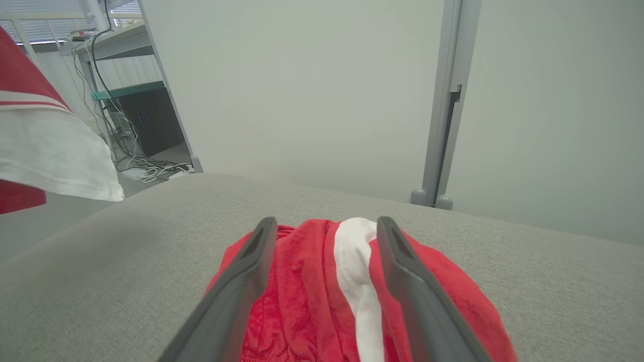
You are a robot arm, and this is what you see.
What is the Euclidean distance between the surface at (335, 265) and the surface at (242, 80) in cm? 79.0 centimetres.
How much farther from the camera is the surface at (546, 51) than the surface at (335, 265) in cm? 23.8 centimetres.
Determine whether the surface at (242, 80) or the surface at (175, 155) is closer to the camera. The surface at (242, 80).
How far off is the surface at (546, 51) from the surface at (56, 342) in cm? 80.0 centimetres.
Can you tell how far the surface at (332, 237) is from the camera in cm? 19.1 centimetres.
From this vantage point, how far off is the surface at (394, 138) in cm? 64.5 centimetres.
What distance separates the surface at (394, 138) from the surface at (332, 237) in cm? 52.6 centimetres.
